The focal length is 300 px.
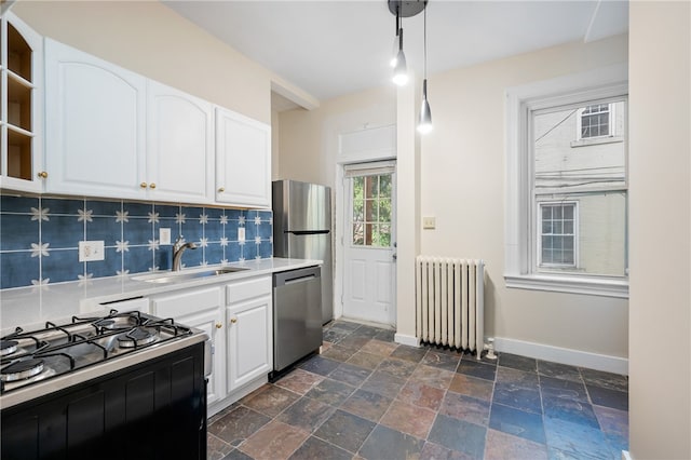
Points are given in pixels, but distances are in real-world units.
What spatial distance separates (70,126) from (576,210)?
368 centimetres

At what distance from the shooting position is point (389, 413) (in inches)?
76.2

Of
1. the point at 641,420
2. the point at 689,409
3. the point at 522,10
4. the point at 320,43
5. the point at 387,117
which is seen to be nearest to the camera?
the point at 689,409

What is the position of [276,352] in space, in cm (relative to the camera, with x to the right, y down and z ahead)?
(-53, 95, 232)

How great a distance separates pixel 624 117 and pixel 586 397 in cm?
229

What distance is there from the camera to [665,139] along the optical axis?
119 centimetres

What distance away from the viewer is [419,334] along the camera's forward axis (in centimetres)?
301

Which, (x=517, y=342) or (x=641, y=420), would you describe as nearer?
(x=641, y=420)

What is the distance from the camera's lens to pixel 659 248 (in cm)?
123

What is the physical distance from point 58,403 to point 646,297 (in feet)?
6.88

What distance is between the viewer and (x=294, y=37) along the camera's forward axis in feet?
8.32

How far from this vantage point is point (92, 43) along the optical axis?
1.81 metres

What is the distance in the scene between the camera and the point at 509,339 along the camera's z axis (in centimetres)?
285

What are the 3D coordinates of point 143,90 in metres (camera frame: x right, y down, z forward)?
(-1.21, -0.83, 1.79)

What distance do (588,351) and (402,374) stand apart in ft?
5.31

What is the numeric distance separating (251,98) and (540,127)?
2.78 m

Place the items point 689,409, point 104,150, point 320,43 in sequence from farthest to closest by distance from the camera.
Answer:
point 320,43
point 104,150
point 689,409

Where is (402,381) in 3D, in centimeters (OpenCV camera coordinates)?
(44, 118, 233)

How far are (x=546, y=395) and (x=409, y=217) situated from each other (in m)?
1.79

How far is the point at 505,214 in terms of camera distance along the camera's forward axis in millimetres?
2824

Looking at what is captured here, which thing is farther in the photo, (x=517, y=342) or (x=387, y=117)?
(x=387, y=117)

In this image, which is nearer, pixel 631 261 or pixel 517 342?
pixel 631 261

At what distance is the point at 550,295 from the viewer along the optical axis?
2.71 m
